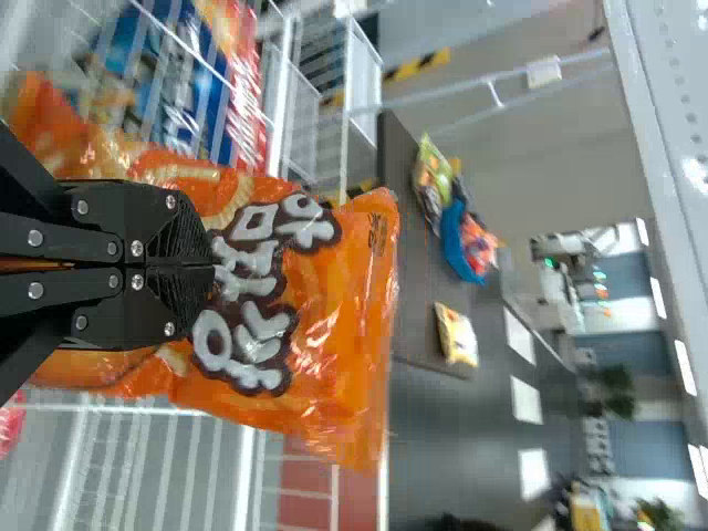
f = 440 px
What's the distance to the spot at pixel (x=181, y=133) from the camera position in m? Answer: around 0.45 m
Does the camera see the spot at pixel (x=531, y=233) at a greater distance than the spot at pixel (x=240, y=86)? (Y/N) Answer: Y
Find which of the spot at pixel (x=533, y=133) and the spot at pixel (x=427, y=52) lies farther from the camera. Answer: the spot at pixel (x=427, y=52)
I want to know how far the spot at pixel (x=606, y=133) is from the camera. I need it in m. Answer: around 1.50 m
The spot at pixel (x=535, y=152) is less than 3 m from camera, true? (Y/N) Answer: Y
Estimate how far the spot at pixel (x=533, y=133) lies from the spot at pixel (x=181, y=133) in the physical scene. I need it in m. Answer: around 1.52 m
